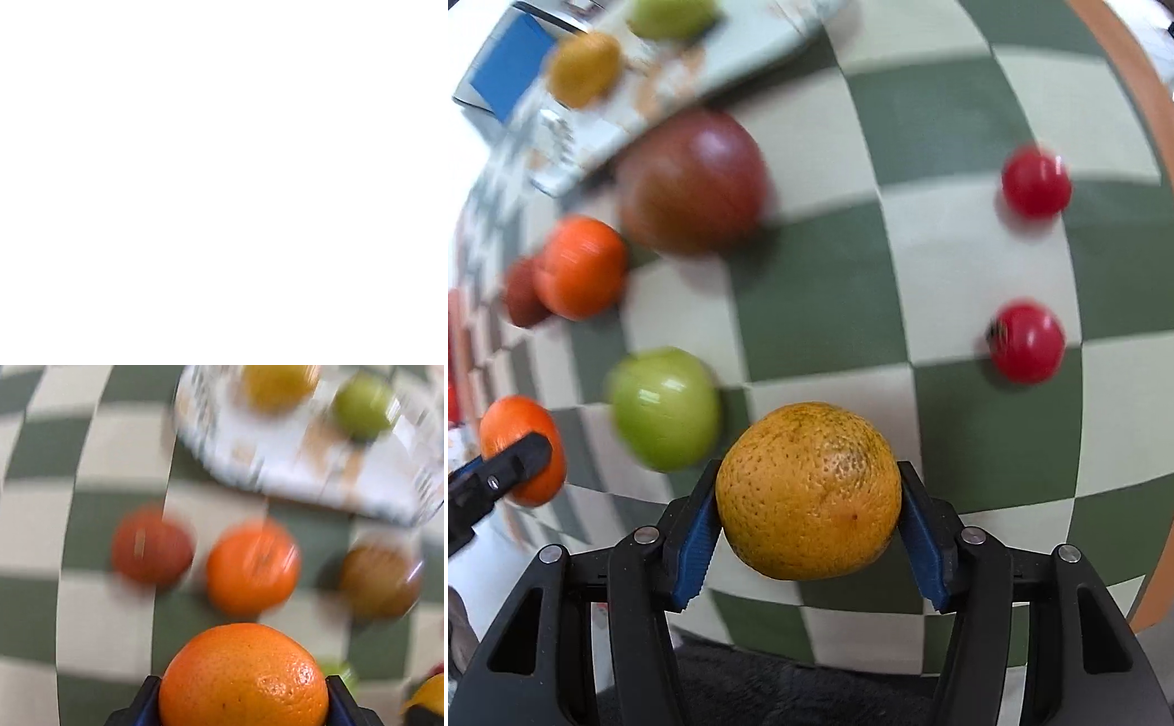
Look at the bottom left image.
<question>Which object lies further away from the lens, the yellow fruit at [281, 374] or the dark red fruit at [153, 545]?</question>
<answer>yellow fruit</answer>
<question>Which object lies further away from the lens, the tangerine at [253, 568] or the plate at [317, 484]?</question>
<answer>plate</answer>
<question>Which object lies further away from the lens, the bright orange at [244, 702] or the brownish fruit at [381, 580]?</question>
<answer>brownish fruit</answer>
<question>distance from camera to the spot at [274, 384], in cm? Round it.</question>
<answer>22</answer>
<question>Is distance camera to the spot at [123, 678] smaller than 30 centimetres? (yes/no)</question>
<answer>Yes</answer>
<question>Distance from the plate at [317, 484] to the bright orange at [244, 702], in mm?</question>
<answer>195</answer>
